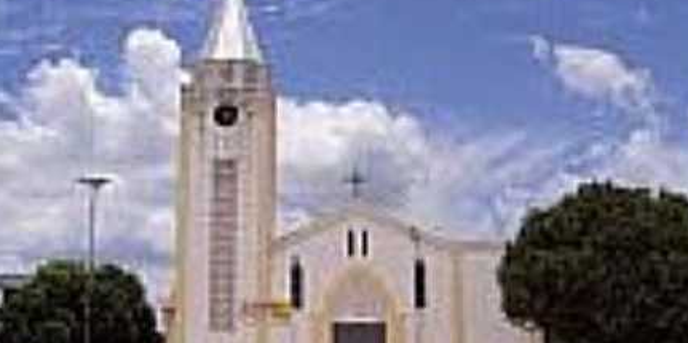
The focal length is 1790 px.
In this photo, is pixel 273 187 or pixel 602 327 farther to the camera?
pixel 273 187

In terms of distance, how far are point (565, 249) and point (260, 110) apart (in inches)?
252

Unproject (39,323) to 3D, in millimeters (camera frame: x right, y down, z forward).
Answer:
(-4322, 2151, 25466)

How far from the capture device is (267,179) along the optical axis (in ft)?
79.0

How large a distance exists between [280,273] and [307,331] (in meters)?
0.86

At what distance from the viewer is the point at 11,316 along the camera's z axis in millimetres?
25414

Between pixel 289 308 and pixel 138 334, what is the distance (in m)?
3.32

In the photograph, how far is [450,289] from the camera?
80.2 feet

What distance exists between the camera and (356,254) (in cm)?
2420

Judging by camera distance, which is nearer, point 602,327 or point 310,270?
point 602,327

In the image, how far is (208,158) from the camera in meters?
24.2

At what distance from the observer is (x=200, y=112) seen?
24259mm

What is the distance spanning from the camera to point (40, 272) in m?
24.5

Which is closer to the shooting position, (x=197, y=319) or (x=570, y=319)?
(x=570, y=319)

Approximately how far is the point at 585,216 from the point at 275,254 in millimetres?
6285

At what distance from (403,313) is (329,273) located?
44.8 inches

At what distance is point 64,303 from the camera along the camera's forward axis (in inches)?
1011

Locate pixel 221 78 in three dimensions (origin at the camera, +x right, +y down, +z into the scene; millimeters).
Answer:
(-1650, -1243, 24083)

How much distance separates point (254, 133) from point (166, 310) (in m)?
2.82

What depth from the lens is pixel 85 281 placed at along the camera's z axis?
2520cm

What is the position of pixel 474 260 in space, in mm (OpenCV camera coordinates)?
(1790, 1223, 24418)
